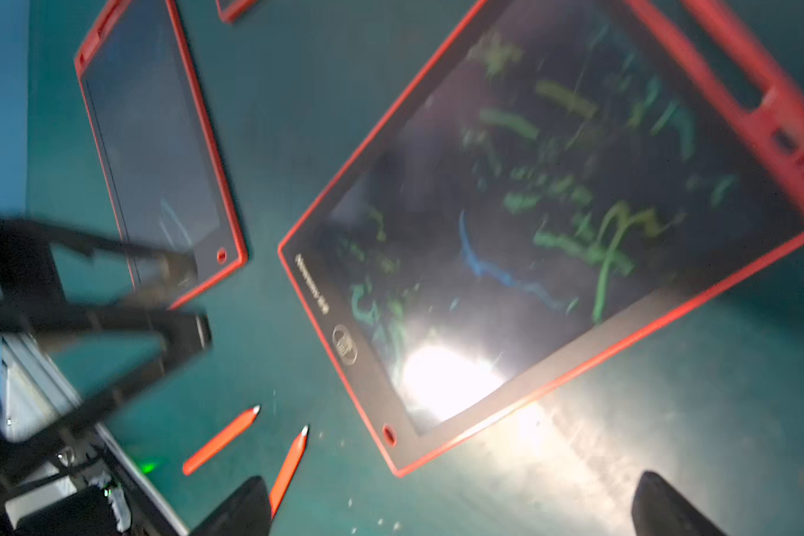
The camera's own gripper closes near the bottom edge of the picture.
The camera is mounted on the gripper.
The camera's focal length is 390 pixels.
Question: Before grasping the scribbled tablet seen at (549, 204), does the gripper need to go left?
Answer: nope

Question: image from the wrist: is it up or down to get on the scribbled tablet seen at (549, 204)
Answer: up

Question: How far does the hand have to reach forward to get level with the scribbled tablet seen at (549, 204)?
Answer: 10.0 cm

